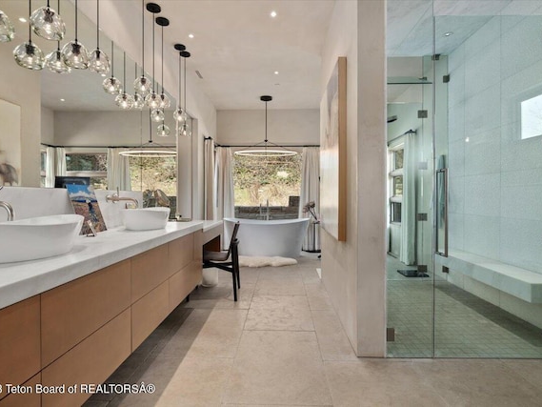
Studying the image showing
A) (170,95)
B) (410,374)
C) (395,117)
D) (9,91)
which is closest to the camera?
(9,91)

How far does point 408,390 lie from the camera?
69.5 inches

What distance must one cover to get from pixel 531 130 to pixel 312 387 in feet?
8.09

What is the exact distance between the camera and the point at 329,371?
1.96 metres

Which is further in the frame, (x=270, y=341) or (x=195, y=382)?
(x=270, y=341)

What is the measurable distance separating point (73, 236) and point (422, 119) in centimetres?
243

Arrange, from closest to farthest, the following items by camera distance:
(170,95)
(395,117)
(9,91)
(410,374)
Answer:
1. (9,91)
2. (410,374)
3. (395,117)
4. (170,95)

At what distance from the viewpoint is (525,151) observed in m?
2.40

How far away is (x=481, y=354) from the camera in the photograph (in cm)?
218

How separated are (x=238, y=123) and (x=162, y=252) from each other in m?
5.03

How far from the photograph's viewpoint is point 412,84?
2348 millimetres

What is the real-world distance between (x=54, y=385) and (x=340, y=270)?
2.23 m

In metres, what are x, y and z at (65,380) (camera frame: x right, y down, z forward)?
(-0.76, 0.65, 1.14)

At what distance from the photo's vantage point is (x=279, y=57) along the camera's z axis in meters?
4.27

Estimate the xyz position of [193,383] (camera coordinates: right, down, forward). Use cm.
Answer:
(-45, 106, 182)

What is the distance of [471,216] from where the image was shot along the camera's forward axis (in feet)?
9.11

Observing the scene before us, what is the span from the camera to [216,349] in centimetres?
224

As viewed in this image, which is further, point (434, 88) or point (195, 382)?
point (434, 88)

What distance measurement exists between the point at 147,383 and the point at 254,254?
383cm

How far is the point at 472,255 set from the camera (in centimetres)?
274

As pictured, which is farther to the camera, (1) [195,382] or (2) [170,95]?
(2) [170,95]

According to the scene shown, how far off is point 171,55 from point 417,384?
4233mm

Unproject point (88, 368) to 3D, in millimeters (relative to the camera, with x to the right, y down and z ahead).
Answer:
(-759, 684, 1281)
